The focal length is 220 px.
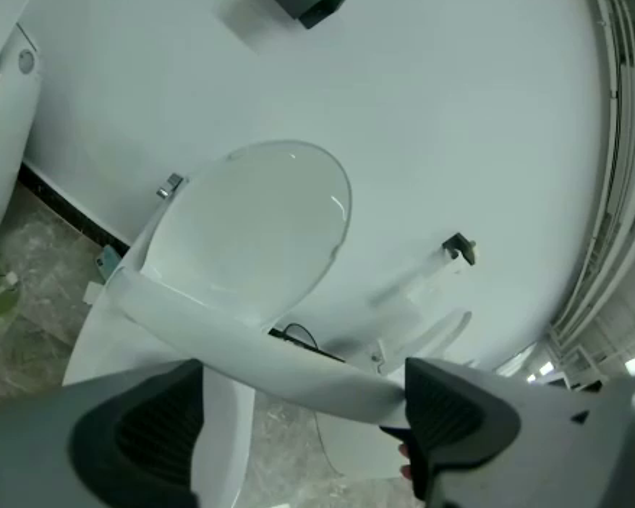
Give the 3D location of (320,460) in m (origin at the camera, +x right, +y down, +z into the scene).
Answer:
(0.026, 1.024, 0.834)

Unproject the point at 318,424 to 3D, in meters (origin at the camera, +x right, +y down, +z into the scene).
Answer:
(0.016, 0.914, 0.988)

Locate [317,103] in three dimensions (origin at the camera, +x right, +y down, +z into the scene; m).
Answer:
(0.003, -0.410, 0.528)

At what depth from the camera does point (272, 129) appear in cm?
54.9

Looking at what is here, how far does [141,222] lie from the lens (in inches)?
24.32

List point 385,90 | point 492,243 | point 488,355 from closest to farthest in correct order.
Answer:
1. point 385,90
2. point 492,243
3. point 488,355

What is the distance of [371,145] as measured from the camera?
62.5cm

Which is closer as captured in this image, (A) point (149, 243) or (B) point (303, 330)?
(A) point (149, 243)

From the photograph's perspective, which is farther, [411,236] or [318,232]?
[411,236]

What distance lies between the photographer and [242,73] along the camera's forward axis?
44.4 cm

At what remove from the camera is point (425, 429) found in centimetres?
7.6

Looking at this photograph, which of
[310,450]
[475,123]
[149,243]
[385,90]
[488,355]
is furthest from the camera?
[488,355]

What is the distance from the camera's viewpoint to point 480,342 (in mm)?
1998

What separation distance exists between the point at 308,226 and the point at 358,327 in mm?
962

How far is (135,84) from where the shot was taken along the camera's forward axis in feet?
1.25

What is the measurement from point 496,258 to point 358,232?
0.98 metres

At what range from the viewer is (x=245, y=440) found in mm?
322

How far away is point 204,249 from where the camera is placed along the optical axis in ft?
1.27

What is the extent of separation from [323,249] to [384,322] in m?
0.95

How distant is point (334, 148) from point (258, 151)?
343mm

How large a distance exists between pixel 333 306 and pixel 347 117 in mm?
815

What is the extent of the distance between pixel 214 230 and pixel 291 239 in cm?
15.1

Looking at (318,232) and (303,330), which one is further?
(303,330)
